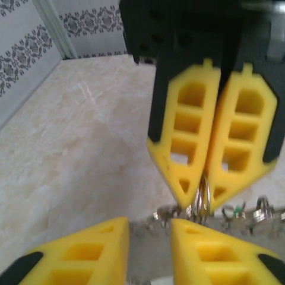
Which one is deeper in the image, pixel column 155, row 51 or pixel column 245, row 28? Answer: Pixel column 155, row 51.
Please compare pixel column 16, row 256 and pixel column 230, row 255 and say which is nearer to the camera. Answer: Pixel column 230, row 255.
I want to know how far pixel column 164, row 12 is from the camera. No need to be exact. Answer: 4 inches.
Who's closer to the camera, pixel column 206, row 174 or pixel column 50, row 191? Answer: Pixel column 206, row 174.
What's the spatial distance between pixel column 16, row 256 and pixel column 230, row 255? No need to be exact. Answer: 14 inches.
What's the 3D distance pixel column 206, row 174 to pixel column 164, row 12? No need to be exact. Answer: 3 inches.
